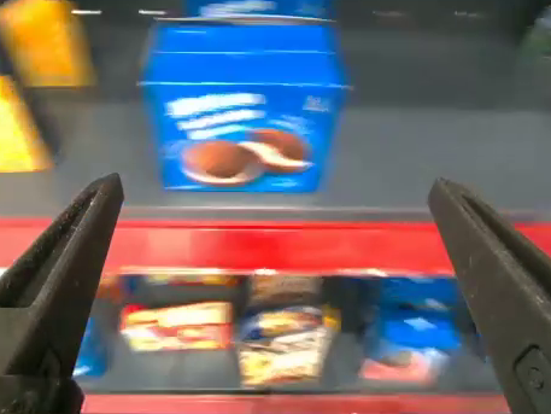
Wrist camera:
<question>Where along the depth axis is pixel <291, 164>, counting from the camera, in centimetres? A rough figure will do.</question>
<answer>25 centimetres from the camera.</answer>
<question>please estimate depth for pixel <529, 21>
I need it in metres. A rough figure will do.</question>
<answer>I'd estimate 0.45 metres.</answer>
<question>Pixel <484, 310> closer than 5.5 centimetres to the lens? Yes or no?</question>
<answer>no</answer>
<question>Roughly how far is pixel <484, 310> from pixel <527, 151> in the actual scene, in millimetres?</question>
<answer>Estimated: 275 millimetres.</answer>
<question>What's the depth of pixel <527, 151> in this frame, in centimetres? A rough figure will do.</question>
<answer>Roughly 32 centimetres.</answer>
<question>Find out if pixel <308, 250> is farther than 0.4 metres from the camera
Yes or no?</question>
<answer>no</answer>
